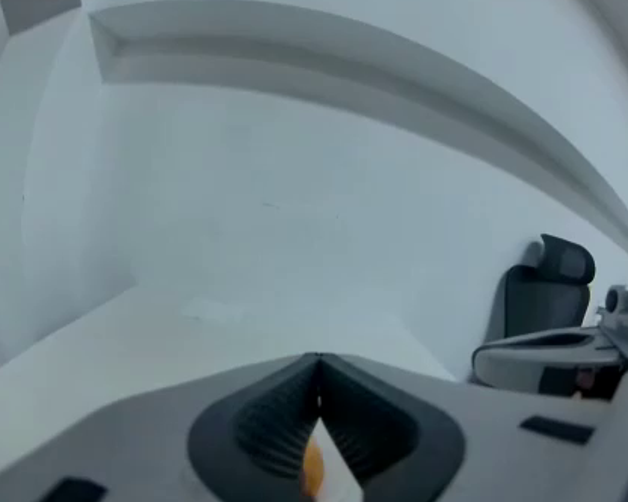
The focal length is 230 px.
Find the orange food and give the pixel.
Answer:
[310, 465]

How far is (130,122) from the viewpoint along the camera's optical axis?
1.559 ft

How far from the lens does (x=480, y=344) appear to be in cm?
73.7

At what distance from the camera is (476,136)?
0.58 metres

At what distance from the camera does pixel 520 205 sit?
645 millimetres

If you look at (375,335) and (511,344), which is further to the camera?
(375,335)

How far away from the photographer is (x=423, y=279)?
2.132ft

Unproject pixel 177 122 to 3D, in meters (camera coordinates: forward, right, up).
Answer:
(0.494, -0.357, 0.329)

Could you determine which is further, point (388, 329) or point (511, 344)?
point (388, 329)

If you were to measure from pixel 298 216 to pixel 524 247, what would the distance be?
2.819 feet

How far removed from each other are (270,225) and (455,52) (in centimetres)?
63.5

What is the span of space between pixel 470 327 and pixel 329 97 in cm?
89.2

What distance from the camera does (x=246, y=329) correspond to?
0.49 m

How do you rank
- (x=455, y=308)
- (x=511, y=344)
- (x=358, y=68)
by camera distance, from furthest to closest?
(x=455, y=308) → (x=358, y=68) → (x=511, y=344)

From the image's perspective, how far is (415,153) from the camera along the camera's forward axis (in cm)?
57.2

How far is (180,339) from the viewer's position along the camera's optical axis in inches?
15.66

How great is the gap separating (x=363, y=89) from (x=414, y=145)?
0.688 feet

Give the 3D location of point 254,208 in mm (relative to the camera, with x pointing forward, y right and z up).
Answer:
(559, -151, 106)
